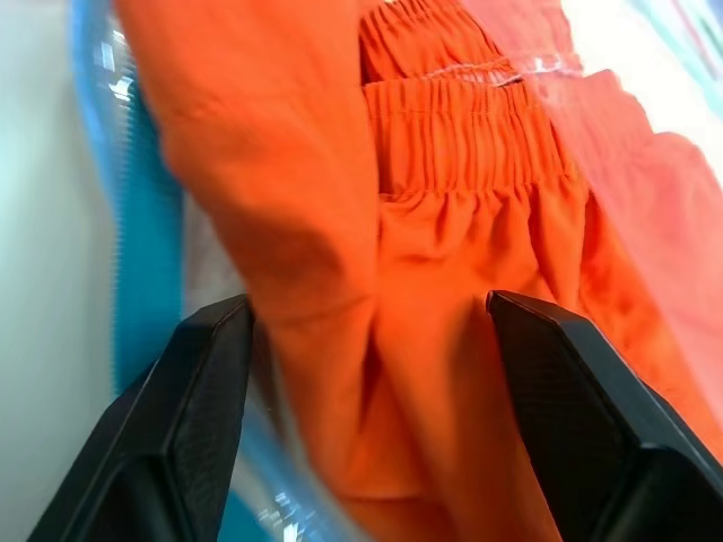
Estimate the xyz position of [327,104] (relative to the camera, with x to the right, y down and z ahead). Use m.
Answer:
(-0.005, -0.032, 0.085)

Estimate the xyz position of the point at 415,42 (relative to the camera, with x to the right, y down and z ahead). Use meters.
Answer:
(0.016, -0.060, 0.117)

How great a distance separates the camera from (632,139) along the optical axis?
0.15 metres

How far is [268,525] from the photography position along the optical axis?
82 mm

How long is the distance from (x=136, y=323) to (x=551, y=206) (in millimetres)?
101

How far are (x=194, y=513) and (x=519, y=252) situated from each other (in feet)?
0.29

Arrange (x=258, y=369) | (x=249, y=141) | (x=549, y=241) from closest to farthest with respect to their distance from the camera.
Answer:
(x=249, y=141)
(x=258, y=369)
(x=549, y=241)

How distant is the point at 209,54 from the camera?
0.07 metres

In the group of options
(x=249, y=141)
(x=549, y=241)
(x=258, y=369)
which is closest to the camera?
(x=249, y=141)

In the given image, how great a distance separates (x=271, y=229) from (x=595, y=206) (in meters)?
0.10

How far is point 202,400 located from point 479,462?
0.175 ft

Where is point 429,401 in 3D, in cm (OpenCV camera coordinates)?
(1.5, 2.6, 8.7)

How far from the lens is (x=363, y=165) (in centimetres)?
9.2

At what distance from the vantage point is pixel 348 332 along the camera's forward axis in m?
0.08

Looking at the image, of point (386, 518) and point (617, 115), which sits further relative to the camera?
point (617, 115)

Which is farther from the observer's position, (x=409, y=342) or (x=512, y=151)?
(x=512, y=151)

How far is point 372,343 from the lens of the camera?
8.9 cm

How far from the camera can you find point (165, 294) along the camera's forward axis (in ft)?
0.27

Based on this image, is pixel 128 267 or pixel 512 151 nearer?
pixel 128 267

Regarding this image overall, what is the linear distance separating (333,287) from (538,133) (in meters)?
0.08

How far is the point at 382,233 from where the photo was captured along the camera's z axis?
0.10 metres

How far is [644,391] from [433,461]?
1.53 inches

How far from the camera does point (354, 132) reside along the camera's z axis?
9.3cm
